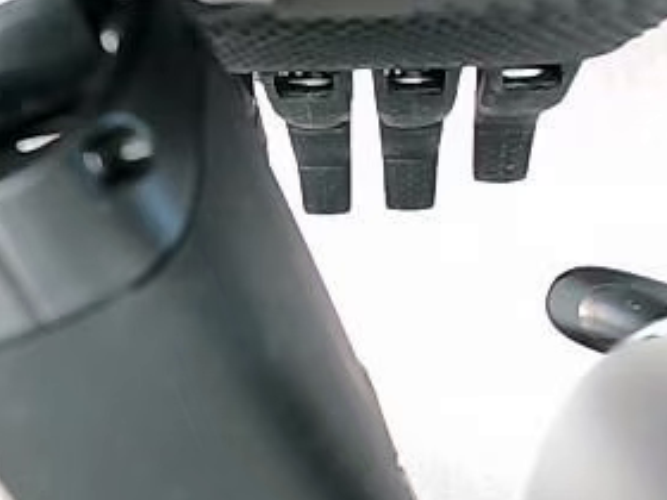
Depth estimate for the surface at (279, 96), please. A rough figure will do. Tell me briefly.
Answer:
Maybe 134 millimeters.
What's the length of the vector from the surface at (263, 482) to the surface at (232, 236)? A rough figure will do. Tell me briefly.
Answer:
28 millimeters or so.
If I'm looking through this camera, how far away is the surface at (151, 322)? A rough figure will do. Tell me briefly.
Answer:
Roughly 64 millimeters from the viewpoint.
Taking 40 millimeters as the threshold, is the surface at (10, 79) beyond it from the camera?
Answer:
yes
